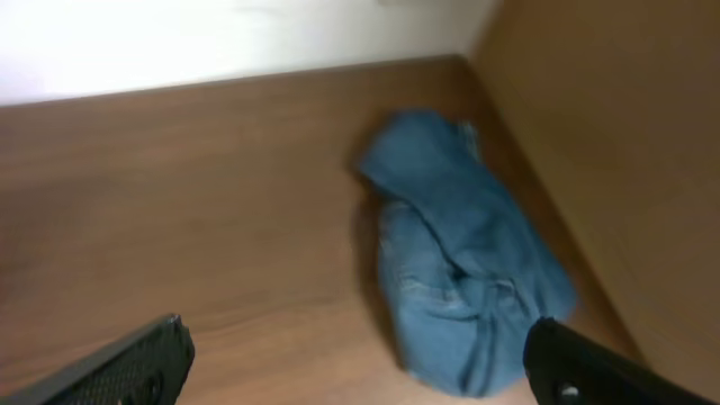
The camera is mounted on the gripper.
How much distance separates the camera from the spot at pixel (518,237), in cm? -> 52.9 cm.
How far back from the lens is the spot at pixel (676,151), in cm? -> 44.4 cm.
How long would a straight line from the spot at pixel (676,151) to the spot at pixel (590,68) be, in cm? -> 16.2 cm.
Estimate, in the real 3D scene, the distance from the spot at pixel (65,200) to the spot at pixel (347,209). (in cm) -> 38.7 cm.
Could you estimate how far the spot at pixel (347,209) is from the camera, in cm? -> 55.9 cm.
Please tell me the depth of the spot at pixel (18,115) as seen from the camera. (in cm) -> 53.4 cm.
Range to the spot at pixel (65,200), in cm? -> 49.1 cm.
